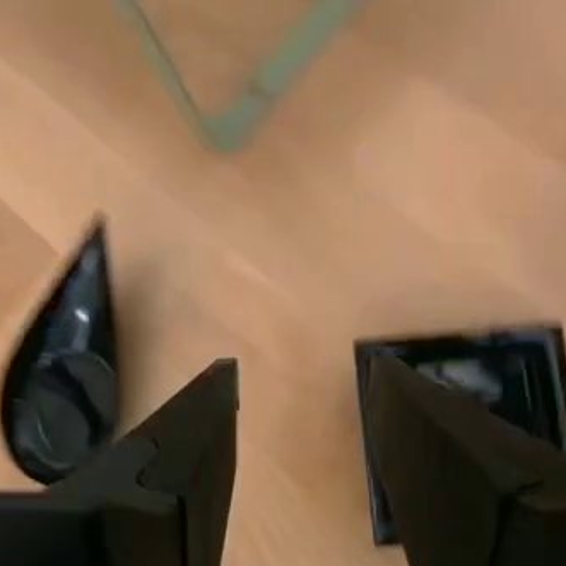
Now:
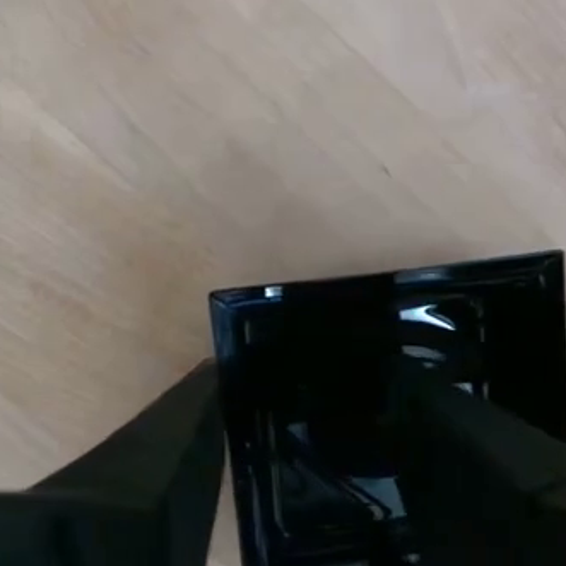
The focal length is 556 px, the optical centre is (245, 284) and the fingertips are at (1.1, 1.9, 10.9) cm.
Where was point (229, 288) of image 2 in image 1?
[369, 337]
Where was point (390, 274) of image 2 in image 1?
[458, 332]
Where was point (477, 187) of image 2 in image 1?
[496, 290]
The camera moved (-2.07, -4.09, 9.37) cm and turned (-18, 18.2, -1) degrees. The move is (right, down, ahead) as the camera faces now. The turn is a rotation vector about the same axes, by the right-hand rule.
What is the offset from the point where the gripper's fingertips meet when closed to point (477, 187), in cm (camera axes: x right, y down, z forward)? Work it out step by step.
Same point in image 1: (496, 290)
Lens distortion: small
Corrected for the turn = (496, 290) rotated by (18, -18.2, 1) degrees = (311, 119)
Shift in x = 311 - 477 = -166 px
Pixels from centre = 311 - 245 = 66 px
Depth = (focal length · move right - pixels from centre · move ahead) / shift = (556 · (-2.07) - 66 · 9.37) / (-166) = (-1150.92 - 618.42) / (-166) = -1769.34 / (-166) = 10.7 cm
Right of the camera = (x - centre x) · depth / focal length = (477 - 245) · 10.7 / 556 = 4.5 cm
Down from the camera = (y - centre y) · depth / focal length = (187 - 284) · 10.7 / 556 = -1.9 cm
Offset = (right, down, depth) - fingertips = (4.5, -1.9, 10.7) - (1.1, 1.9, 10.9) = (3.4, -3.8, -0.2) cm
Would closing now pinch that exact spot? no
